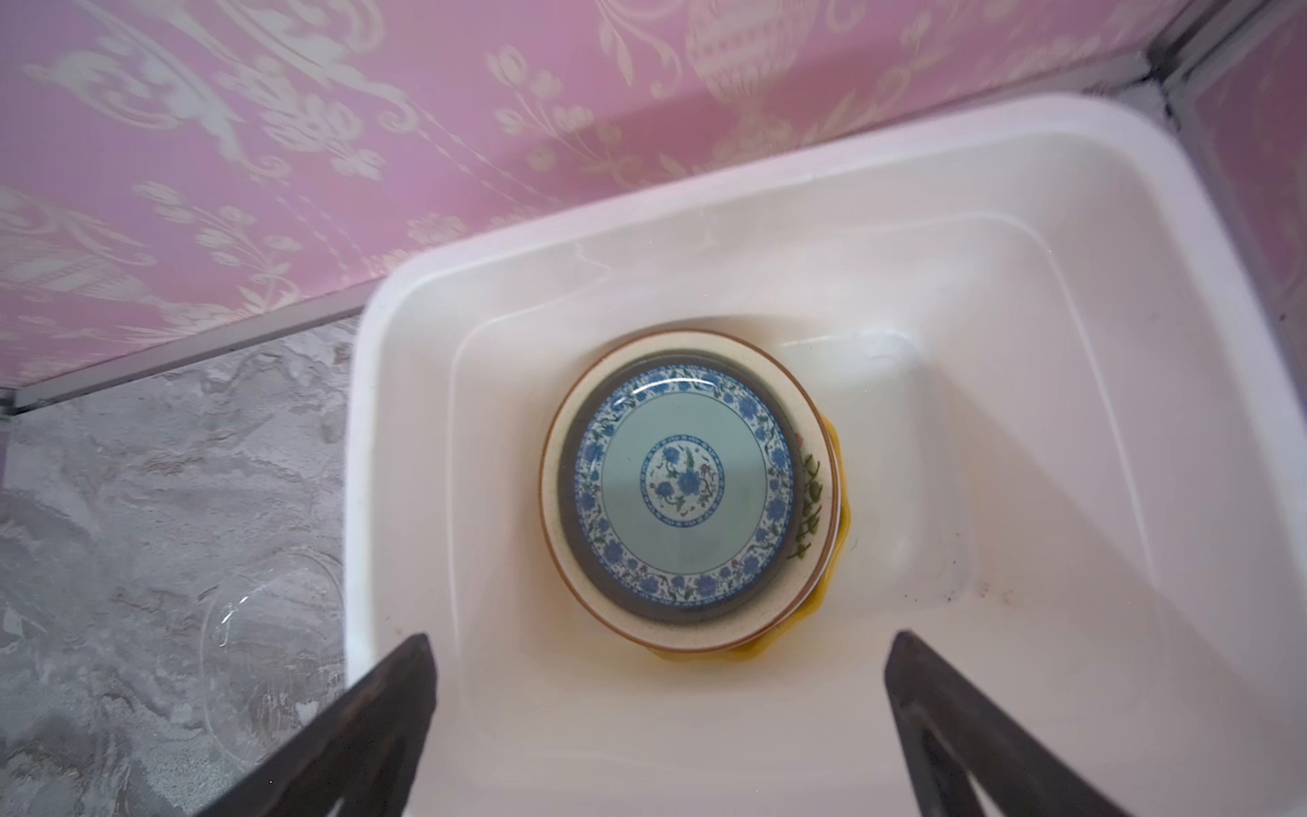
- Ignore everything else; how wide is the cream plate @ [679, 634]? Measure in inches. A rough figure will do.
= 7
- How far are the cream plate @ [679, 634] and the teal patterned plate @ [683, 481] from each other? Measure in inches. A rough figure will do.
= 3
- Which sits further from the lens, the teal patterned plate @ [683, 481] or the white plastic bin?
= teal patterned plate
